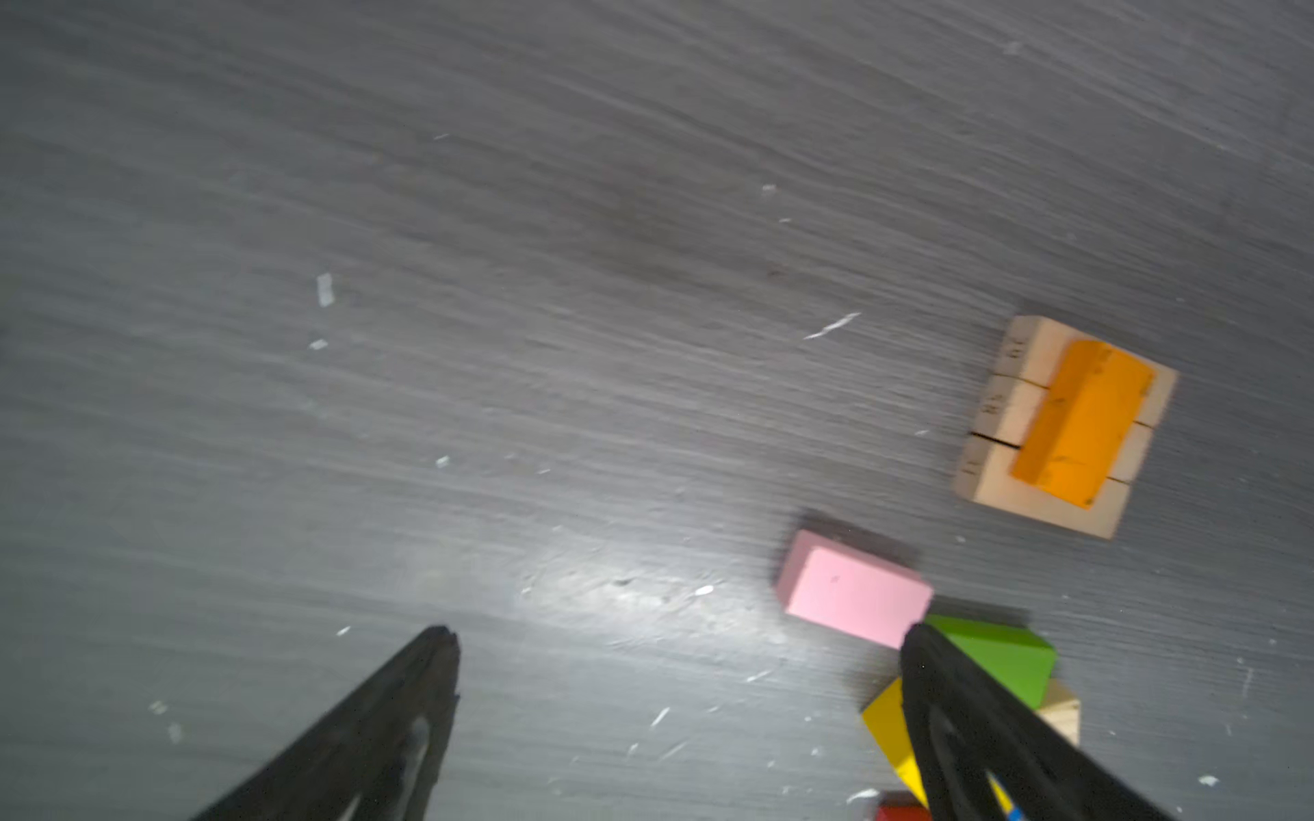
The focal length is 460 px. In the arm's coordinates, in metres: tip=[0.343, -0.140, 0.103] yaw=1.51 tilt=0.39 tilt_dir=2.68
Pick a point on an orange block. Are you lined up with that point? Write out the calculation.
Orange block: pixel (1102, 380)
Going straight down, the gripper lands at: (631, 501)
Gap right in the image ≈ 0.178 m
Gap up in the image ≈ 0.046 m
Image right, in the arm's axes = (cos(yaw), sin(yaw)) = (cos(1.51), sin(1.51)) = (0.061, 0.998)
Image up, in the arm's axes = (-sin(yaw), cos(yaw)) = (-0.998, 0.061)
Move = gap right × image right + gap up × image up = 0.178 × (0.061, 0.998) + 0.046 × (-0.998, 0.061) = (-0.035, 0.180) m
Target = tip + move = (0.343, -0.140) + (-0.035, 0.180) = (0.308, 0.040) m
Length of the move = √((-0.035)² + 0.180²) = 0.183 m
Lined up (within 0.02 m)? 0.183 ≥ 0.02, so no
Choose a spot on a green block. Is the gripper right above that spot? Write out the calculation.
Green block: pixel (1010, 651)
Going straight down, the gripper lands at: (631, 501)
Gap right in the image ≈ 0.167 m
Gap up in the image ≈ -0.069 m
Image right, in the arm's axes = (cos(yaw), sin(yaw)) = (cos(1.51), sin(1.51)) = (0.061, 0.998)
Image up, in the arm's axes = (-sin(yaw), cos(yaw)) = (-0.998, 0.061)
Move = gap right × image right + gap up × image up = 0.167 × (0.061, 0.998) + (-0.069) × (-0.998, 0.061) = (0.079, 0.162) m
Target = tip + move = (0.343, -0.140) + (0.079, 0.162) = (0.422, 0.022) m
Length of the move = √(0.079² + 0.162²) = 0.180 m
Lined up (within 0.02 m)? 0.180 ≥ 0.02, so no
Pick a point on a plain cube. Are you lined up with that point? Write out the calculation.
Plain cube: pixel (842, 588)
Going straight down, the gripper lands at: (631, 501)
Gap right in the image ≈ 0.084 m
Gap up in the image ≈ -0.034 m
Image right, in the arm's axes = (cos(yaw), sin(yaw)) = (cos(1.51), sin(1.51)) = (0.061, 0.998)
Image up, in the arm's axes = (-sin(yaw), cos(yaw)) = (-0.998, 0.061)
Move = gap right × image right + gap up × image up = 0.084 × (0.061, 0.998) + (-0.034) × (-0.998, 0.061) = (0.039, 0.082) m
Target = tip + move = (0.343, -0.140) + (0.039, 0.082) = (0.382, -0.058) m
Length of the move = √(0.039² + 0.082²) = 0.091 m
Lined up (within 0.02 m)? 0.091 ≥ 0.02, so no
